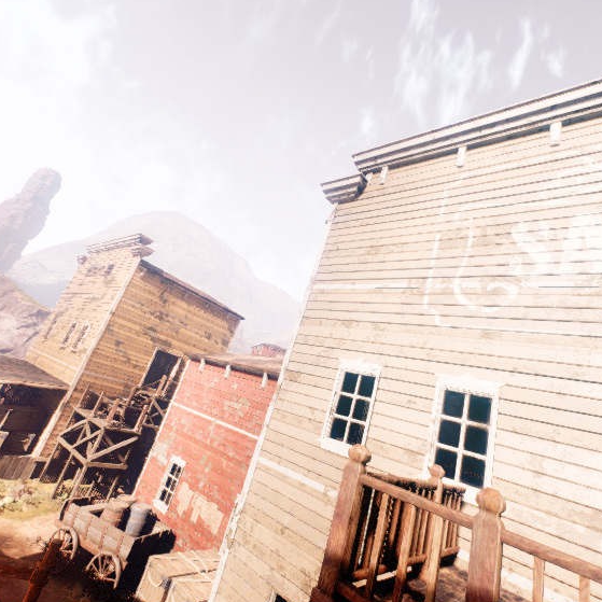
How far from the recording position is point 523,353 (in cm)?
511

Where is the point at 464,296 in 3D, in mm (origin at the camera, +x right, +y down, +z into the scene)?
(2941, -86, 6058)

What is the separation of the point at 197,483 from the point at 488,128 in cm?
1349

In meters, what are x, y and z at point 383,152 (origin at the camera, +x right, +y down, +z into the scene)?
(2.13, -3.81, 8.57)

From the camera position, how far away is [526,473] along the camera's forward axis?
457 centimetres

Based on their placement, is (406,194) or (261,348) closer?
(406,194)

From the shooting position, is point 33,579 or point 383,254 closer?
point 33,579

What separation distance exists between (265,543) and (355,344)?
3.99 meters

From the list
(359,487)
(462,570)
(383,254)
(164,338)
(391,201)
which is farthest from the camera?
(164,338)

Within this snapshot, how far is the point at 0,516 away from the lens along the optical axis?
1280cm

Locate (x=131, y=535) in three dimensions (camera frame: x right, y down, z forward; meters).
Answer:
(-5.17, 7.20, 11.16)

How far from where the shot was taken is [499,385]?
5.14 m

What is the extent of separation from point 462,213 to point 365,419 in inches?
179

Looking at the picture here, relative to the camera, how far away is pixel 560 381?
4.71 m

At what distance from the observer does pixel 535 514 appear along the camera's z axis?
4355mm

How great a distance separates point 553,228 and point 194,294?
65.2ft

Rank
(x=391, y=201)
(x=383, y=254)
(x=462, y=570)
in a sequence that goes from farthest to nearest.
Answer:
(x=391, y=201) → (x=383, y=254) → (x=462, y=570)

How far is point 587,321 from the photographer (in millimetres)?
4779

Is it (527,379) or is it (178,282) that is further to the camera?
(178,282)

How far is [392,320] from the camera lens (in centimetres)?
677

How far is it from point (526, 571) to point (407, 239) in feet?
18.4

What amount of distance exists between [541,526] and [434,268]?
13.8 feet

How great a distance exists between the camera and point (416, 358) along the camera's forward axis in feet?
20.2
